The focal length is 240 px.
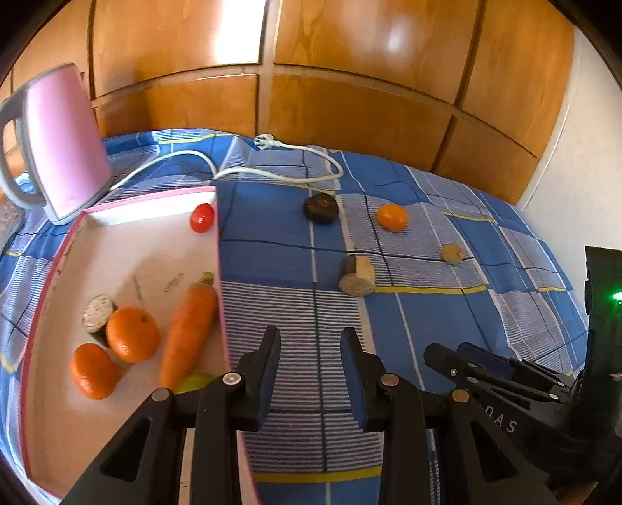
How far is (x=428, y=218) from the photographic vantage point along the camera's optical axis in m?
0.300

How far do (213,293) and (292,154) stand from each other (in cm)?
28.6

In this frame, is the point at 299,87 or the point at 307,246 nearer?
the point at 307,246

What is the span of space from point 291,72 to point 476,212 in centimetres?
41.7

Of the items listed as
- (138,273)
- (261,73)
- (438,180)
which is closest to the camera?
(138,273)

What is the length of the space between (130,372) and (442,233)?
0.370m

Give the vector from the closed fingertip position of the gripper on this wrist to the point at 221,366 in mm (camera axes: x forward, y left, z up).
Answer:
(11, 58, -28)

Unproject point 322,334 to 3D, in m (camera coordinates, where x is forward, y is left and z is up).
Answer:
(0.176, -0.010, -0.048)

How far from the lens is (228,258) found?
0.211 m

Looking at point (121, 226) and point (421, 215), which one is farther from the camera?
point (421, 215)

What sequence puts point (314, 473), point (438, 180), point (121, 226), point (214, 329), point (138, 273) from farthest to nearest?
point (438, 180) → point (121, 226) → point (138, 273) → point (214, 329) → point (314, 473)

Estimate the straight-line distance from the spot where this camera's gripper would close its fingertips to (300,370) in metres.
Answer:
0.042

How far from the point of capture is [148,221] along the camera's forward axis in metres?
0.222

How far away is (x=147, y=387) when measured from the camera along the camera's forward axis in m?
0.121

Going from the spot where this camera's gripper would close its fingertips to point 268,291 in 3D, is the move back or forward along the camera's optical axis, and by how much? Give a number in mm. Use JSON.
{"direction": "forward", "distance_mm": 65}

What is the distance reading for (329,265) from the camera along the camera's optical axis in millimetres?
225

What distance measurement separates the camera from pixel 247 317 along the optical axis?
176mm

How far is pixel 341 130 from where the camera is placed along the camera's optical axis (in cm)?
39.0

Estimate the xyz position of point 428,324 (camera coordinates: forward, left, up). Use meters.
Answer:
(0.194, -0.108, -0.049)

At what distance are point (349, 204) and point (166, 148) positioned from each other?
355mm

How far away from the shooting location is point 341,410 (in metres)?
0.137

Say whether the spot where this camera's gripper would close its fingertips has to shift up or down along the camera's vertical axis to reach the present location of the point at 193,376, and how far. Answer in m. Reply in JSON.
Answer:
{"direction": "down", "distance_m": 0.025}

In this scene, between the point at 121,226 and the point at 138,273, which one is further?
the point at 121,226

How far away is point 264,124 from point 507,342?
0.494m

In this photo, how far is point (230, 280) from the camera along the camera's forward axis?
196mm

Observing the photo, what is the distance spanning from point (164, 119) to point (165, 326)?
40.8 centimetres

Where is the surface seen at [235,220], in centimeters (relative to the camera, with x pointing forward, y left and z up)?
(24.5, 7.9, 5.4)
